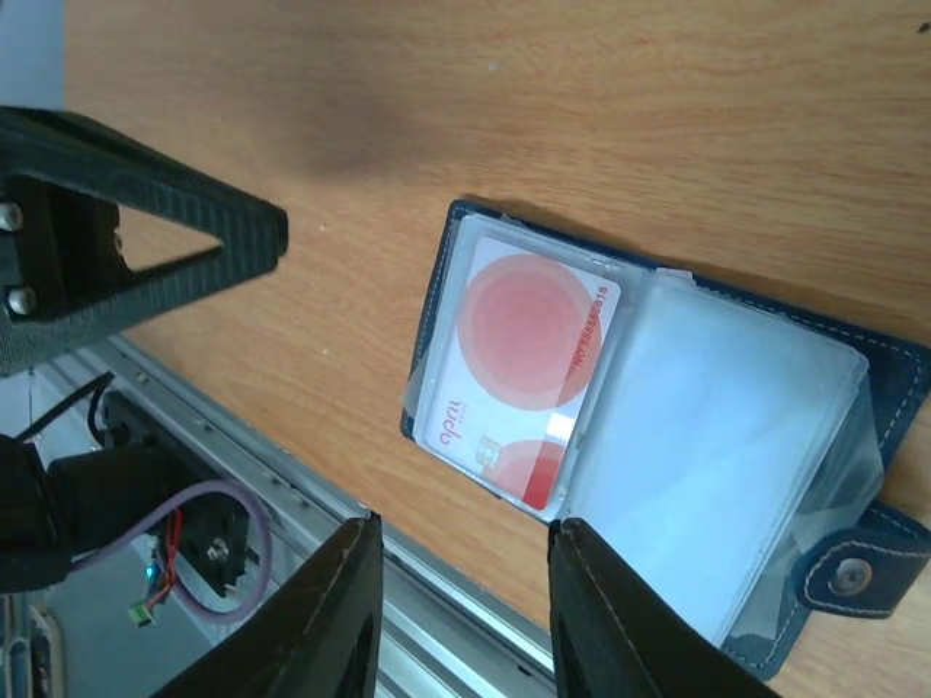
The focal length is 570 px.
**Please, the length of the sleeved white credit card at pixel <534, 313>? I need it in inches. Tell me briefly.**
Looks like 3 inches.

